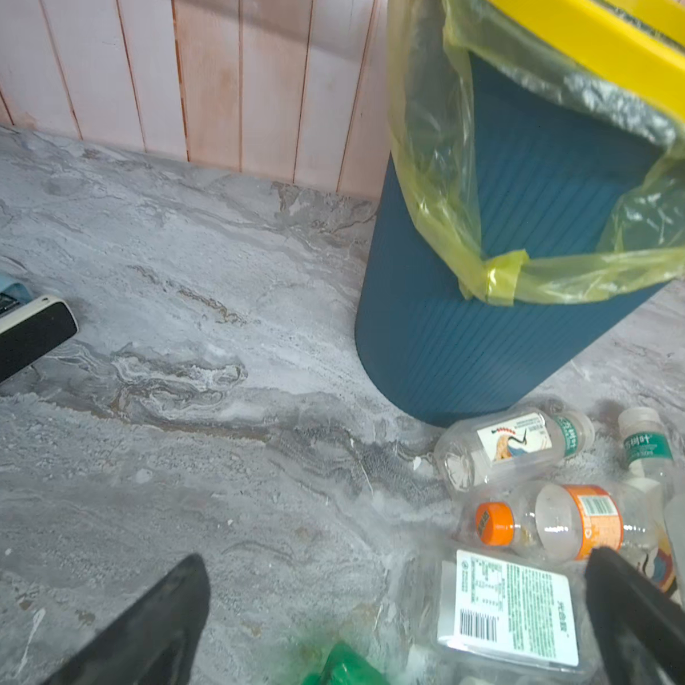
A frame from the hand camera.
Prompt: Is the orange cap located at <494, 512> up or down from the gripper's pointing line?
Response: Go down.

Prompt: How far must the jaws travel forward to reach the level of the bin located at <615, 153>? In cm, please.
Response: 11.4 centimeters from the fingertips.

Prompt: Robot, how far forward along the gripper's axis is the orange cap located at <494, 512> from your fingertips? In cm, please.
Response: Roughly 15.5 centimeters.

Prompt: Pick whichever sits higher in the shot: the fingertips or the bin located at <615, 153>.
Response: The bin located at <615, 153> is higher in the shot.

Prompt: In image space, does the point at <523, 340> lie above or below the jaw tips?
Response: The point at <523, 340> appears above the jaw tips in the image.

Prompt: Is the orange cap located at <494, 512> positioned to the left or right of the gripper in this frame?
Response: Right!

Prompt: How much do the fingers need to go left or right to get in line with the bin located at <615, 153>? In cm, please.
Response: It's 9.3 centimeters right.

